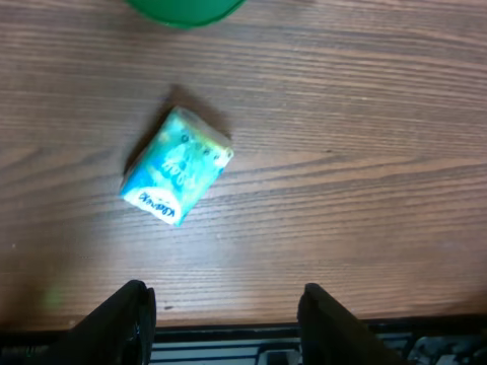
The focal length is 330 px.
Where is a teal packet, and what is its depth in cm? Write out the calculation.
Position in the image: (186, 156)
Endpoints: (147, 210), (207, 125)
Apparent size = √((207 - 147)² + (210 - 125)²) = 104 px
Real size ≈ 7.5 cm
Depth = focal length · real size / apparent size = 330 · 7.5 / 104 = 23.8 cm
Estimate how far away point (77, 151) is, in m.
0.24
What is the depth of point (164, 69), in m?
0.22
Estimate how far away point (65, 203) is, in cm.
26.3
